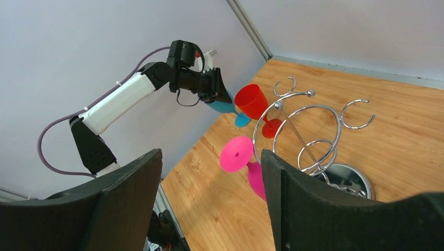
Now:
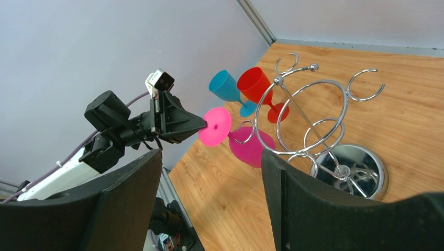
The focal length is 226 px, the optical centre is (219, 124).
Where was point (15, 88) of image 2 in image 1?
[12, 91]
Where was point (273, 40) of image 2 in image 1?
[270, 56]
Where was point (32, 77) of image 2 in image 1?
[30, 80]
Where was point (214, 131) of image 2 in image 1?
moved
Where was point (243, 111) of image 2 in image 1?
[238, 121]
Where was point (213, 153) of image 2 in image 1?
[207, 164]
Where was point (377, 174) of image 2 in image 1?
[365, 193]
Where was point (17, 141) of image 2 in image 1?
[9, 145]
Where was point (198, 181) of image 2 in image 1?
[191, 191]
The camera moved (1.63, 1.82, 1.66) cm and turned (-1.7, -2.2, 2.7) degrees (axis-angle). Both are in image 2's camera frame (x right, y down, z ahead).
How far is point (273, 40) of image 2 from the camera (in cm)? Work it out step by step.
Same point in image 1: (270, 56)
Lens distortion: small
With the camera's turn undone = (270, 56) rotated by (1.7, 2.2, -2.7) degrees = (276, 45)
Shift in y = 45 - 40 = 5 px, too small to triangulate
Estimated depth: about 96.8 cm
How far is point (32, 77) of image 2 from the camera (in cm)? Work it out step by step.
Same point in image 1: (30, 80)
Lens distortion: small
With the camera's turn undone = (30, 80) rotated by (1.7, 2.2, -2.7) degrees = (41, 83)
Shift in x = 41 - 32 = 9 px, too small to triangulate
Estimated depth: about 66.8 cm
